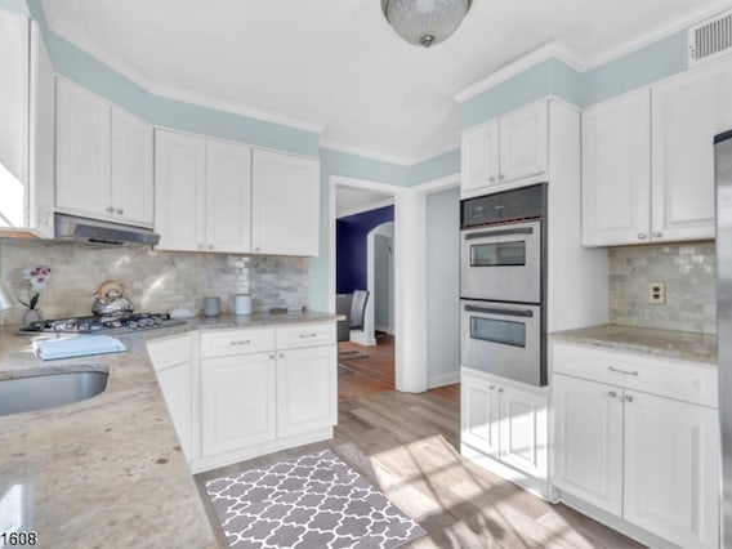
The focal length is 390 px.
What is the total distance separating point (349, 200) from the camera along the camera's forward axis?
623cm

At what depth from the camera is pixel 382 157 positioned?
3986 mm

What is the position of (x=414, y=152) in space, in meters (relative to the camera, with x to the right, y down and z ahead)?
(0.49, -1.22, 3.91)

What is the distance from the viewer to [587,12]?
73.8 inches

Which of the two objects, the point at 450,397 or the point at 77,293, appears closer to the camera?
the point at 77,293

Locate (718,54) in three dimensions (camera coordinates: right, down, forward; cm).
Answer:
(166, -104, 178)

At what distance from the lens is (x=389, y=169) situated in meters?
4.07

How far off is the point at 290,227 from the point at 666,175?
244 centimetres

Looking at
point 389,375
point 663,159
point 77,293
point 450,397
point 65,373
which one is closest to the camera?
point 65,373

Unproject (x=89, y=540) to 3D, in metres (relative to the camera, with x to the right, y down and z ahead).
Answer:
(-0.32, 0.30, 0.46)

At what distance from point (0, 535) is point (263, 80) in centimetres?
264

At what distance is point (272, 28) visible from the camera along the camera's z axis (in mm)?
2044

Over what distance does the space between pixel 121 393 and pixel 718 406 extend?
199 centimetres

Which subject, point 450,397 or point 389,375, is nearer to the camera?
point 450,397

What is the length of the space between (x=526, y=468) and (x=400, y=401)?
1.73 meters

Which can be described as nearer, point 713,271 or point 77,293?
point 713,271

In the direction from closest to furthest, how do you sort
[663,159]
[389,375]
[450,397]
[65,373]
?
[65,373] → [663,159] → [450,397] → [389,375]

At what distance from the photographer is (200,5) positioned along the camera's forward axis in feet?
6.19

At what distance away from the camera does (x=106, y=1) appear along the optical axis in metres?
1.87

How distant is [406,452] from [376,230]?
5089mm

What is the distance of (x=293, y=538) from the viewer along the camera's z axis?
189cm

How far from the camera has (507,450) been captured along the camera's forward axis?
2327 millimetres

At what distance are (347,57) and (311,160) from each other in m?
1.07
